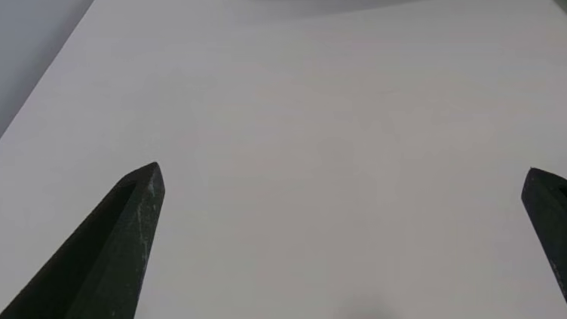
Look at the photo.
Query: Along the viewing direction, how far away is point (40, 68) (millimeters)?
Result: It's about 444 millimeters away.
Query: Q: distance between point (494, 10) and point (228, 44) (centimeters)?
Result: About 20.9 centimeters, straight-line.
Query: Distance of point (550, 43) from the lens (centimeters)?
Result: Close to 32.6 centimeters.
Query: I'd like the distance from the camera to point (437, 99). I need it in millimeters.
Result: Roughly 301 millimeters from the viewpoint.
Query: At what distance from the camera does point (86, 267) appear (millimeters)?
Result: That's 86 millimeters.
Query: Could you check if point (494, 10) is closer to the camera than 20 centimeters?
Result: no
